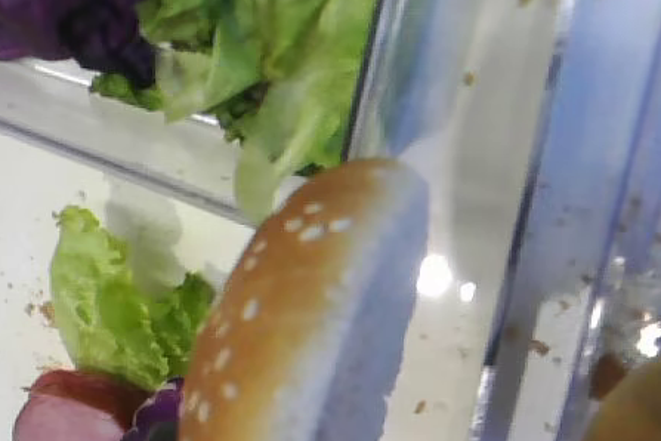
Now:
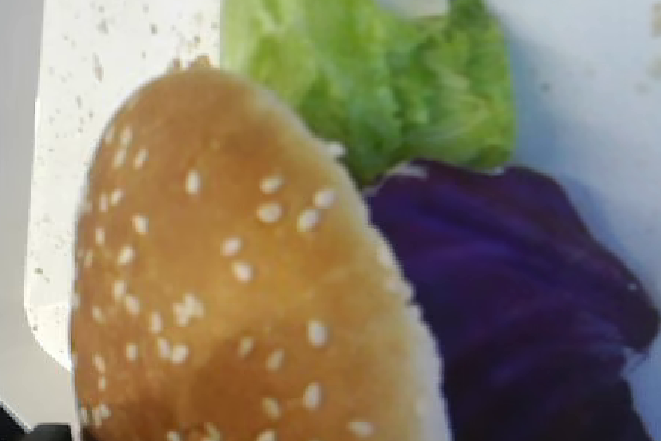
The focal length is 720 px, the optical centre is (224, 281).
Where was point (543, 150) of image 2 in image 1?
hidden
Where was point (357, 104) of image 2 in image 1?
[141, 355]
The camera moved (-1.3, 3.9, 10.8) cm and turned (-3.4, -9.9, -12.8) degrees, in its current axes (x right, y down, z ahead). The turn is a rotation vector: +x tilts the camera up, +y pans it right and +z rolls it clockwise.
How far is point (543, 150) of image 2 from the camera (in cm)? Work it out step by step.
Same point in image 1: hidden, so can't triangulate
Depth: about 13.6 cm
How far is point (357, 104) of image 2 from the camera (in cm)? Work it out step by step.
Same point in image 1: (141, 355)
Lens distortion: small
Without the rotation = (141, 355) rotated by (3.4, 9.9, 12.8) degrees = (255, 306)
Shift in y = 306 - 104 = 202 px
Pixels from centre = 306 - 281 = 25 px
Depth = (focal length * move down - pixels from centre * move ahead) / shift = (720 * 3.9 - 25 * 10.8) / 202 = (2808 - 270) / 202 = 2538 / 202 = 12.6 cm
